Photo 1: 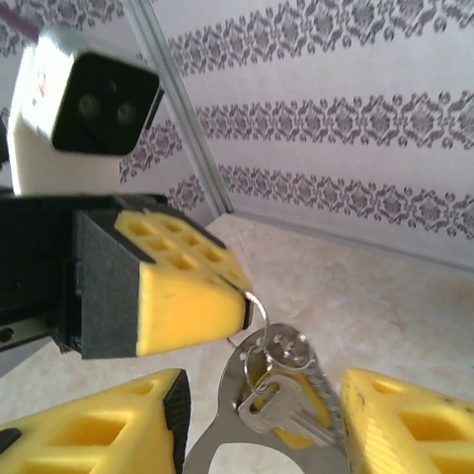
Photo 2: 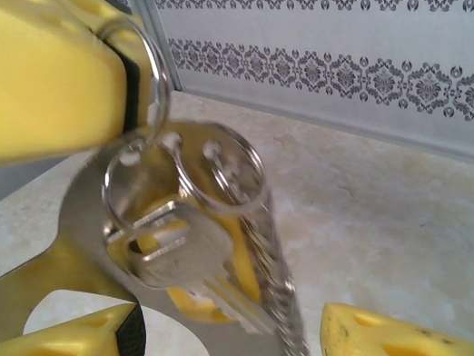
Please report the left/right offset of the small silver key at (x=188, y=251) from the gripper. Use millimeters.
Left 9 millimeters.
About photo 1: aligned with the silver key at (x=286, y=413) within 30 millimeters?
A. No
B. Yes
A. No
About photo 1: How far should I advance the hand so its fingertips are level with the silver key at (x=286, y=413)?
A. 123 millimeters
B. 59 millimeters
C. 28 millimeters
C. 28 millimeters
